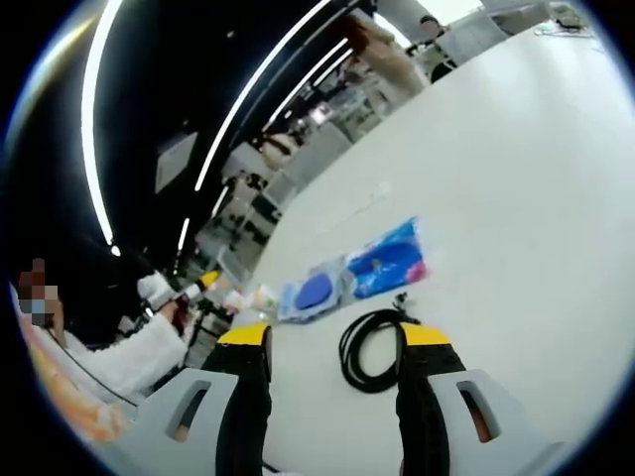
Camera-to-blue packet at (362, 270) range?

323 millimeters.

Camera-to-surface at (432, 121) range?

484 millimeters.

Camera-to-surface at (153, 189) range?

2562 millimeters.

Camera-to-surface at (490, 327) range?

138 millimeters.

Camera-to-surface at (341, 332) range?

294 millimeters.

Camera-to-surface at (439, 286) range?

220 millimeters.

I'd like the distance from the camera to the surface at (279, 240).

934 millimeters.

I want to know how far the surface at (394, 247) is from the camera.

289 millimeters.

